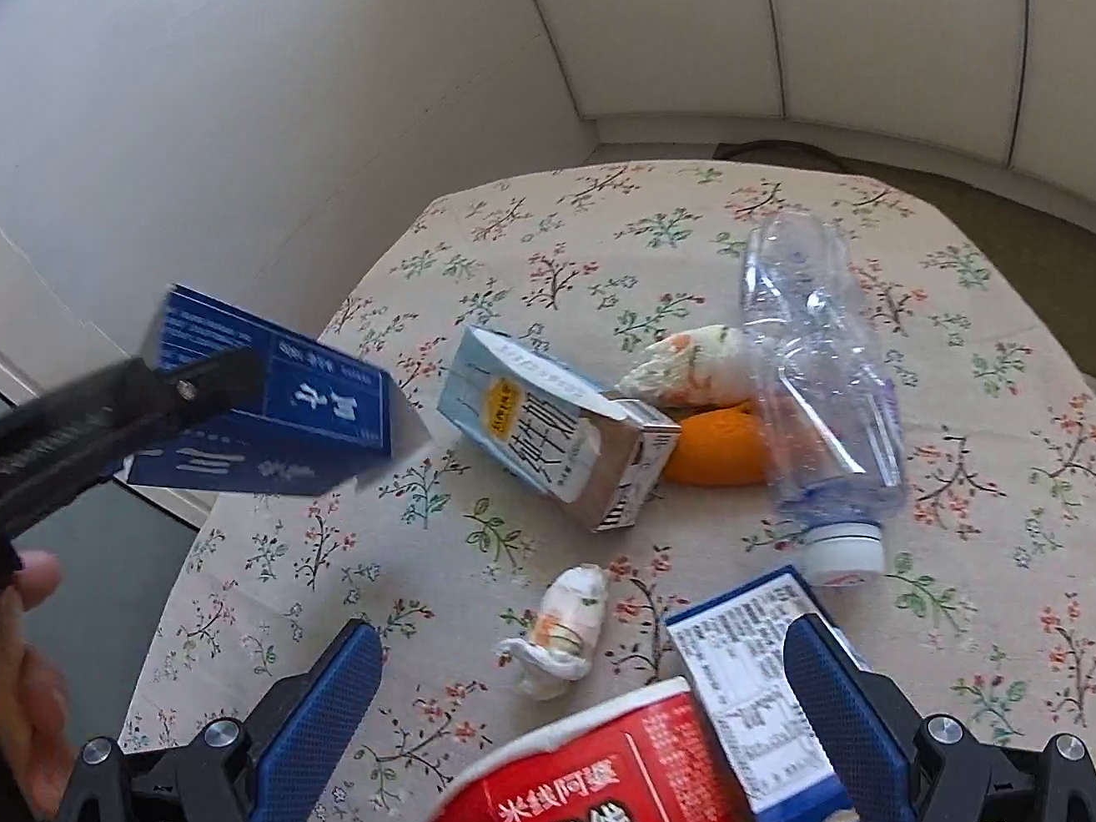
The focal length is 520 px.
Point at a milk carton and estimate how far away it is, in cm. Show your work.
Position in the image: (560, 433)
Endpoints: (524, 481), (576, 373)
Apparent size = sqrt((576 - 524)^2 + (481 - 373)^2) = 120 px
Actual size: about 5.3 cm
Depth = focal length * actual size / apparent size = 520 * 5.3 / 120 = 23.0 cm
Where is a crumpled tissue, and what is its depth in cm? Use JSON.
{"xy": [565, 625], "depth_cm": 18.8}
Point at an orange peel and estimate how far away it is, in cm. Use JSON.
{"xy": [715, 450], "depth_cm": 21.5}
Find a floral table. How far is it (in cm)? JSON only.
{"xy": [1011, 516], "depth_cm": 17.6}
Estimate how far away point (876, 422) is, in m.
0.18
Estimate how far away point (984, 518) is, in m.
0.18
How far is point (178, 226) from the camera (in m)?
0.33
